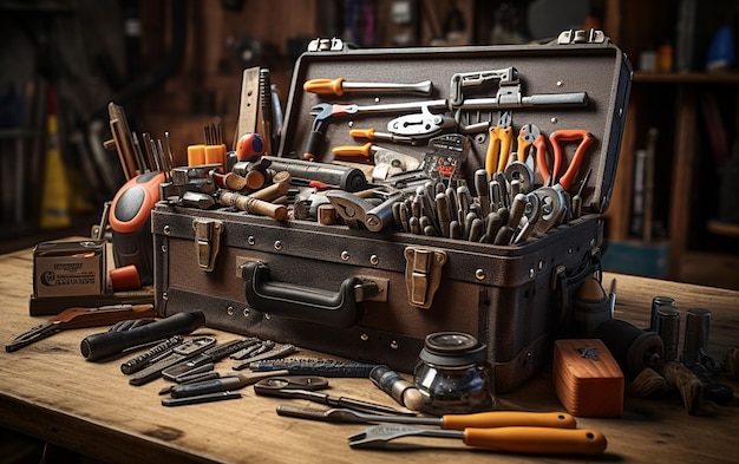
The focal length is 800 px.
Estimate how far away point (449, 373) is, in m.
1.149
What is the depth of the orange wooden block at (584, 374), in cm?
115.7
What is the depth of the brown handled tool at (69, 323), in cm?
154.3
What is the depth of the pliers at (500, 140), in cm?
166.6
